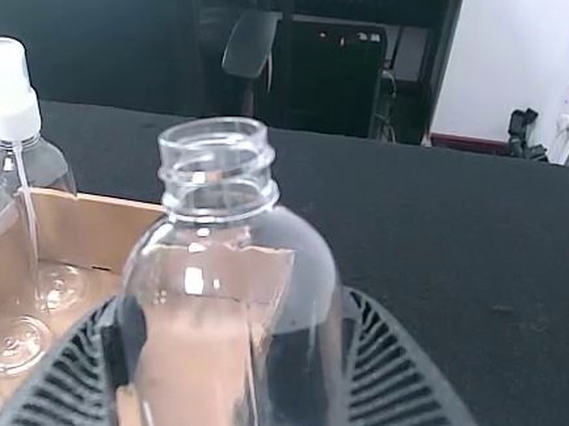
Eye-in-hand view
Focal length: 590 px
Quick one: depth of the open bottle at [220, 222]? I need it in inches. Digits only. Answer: 4.3
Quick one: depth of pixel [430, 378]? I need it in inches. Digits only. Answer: 3.9
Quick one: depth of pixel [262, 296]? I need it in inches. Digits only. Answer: 4.3
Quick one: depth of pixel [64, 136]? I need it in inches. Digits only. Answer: 18.6
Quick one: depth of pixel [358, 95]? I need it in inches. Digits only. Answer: 66.8
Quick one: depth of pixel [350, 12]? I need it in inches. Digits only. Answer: 66.2
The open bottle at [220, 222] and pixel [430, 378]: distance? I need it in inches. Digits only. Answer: 1.8
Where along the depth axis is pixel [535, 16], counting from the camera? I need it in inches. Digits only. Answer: 60.1
